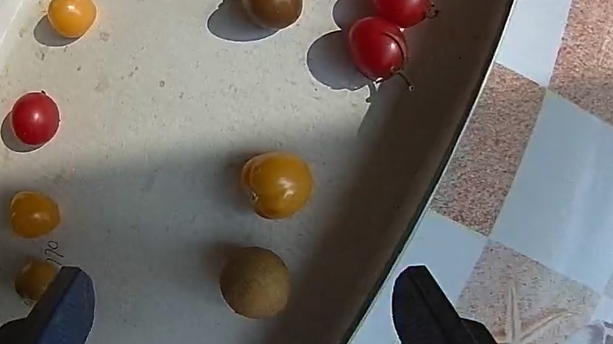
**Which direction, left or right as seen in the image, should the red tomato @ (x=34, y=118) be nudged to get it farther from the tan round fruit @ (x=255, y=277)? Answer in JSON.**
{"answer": "left"}

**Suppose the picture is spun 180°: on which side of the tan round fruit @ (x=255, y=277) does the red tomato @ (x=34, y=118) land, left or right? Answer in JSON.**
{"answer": "right"}

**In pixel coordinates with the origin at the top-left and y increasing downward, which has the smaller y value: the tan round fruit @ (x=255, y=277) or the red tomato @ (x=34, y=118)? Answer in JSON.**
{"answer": "the red tomato"}

